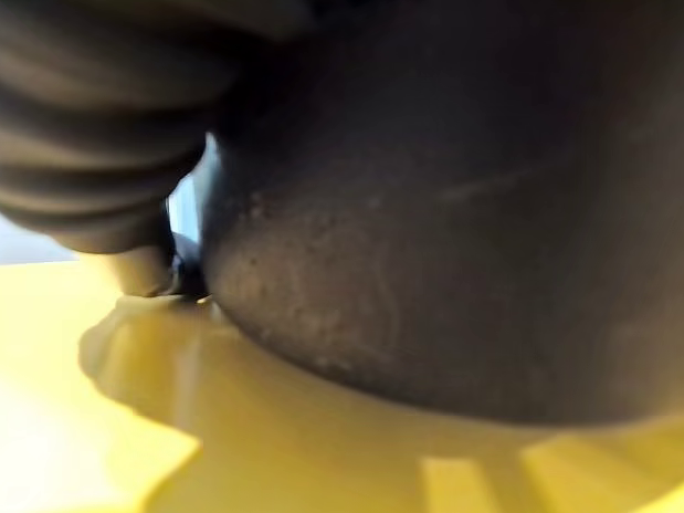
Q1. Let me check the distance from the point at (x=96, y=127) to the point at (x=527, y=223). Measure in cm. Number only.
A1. 7.8

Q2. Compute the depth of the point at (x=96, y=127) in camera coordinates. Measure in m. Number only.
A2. 0.054

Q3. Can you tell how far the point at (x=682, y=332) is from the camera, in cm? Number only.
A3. 7.9

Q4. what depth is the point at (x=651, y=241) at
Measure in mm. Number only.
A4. 74

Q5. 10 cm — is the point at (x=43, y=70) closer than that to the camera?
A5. yes

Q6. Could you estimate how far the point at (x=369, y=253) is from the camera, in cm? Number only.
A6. 7.4

